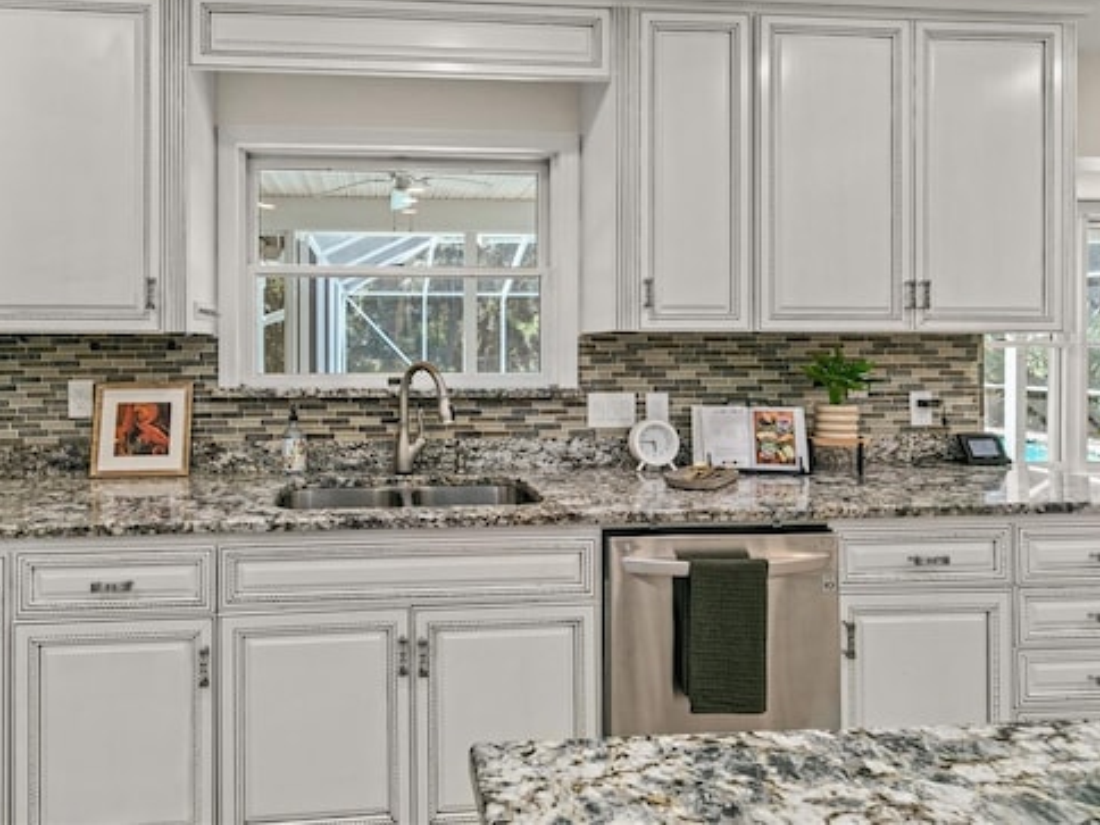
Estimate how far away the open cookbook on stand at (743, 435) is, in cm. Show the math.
Endpoints: (691, 439), (808, 440)
True span ≈ 37.0 cm
Span in pixels = √((808 - 691)² + (440 - 439)²) = 117 px
Focal length ≈ 870 px
Depth = focal length × true span / span in pixels = 870 × 37.0 / 117 = 275.1 cm
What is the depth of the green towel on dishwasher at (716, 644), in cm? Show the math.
Endpoints: (722, 556), (720, 715)
True span ≈ 38.3 cm
Span in pixels = √((722 - 720)² + (715 - 556)²) = 159 px
Depth = focal length × true span / span in pixels = 870 × 38.3 / 159 = 209.6 cm
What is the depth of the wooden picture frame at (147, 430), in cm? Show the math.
Endpoints: (92, 430), (191, 430)
True span ≈ 30.4 cm
Span in pixels = 191 - 92 = 99 px
Depth = focal length × true span / span in pixels = 870 × 30.4 / 99 = 267.2 cm
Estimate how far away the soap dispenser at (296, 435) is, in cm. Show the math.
Endpoints: (294, 406), (294, 473)
True span ≈ 20.7 cm
Span in pixels = 473 - 406 = 67 px
Depth = focal length × true span / span in pixels = 870 × 20.7 / 67 = 268.8 cm
